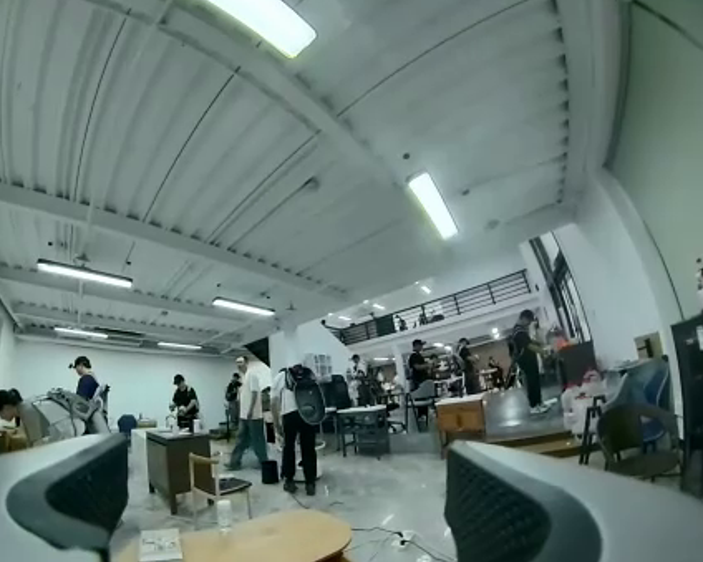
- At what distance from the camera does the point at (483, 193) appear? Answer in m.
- 2.80 m
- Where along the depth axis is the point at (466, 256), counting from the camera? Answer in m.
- 3.80 m
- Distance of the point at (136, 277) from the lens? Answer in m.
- 2.75 m
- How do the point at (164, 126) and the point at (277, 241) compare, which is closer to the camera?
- the point at (164, 126)
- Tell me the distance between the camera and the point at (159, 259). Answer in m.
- 2.57 m
